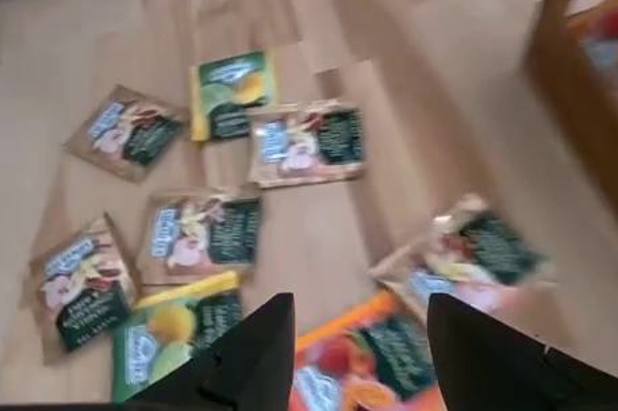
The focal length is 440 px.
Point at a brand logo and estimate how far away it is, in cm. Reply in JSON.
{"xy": [65, 261], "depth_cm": 27.0}
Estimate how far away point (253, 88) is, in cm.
32.0
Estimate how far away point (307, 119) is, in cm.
29.8
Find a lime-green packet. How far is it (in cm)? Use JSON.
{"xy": [181, 317], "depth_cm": 24.1}
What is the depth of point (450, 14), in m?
0.34
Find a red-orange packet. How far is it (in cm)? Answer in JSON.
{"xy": [365, 390], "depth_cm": 21.3}
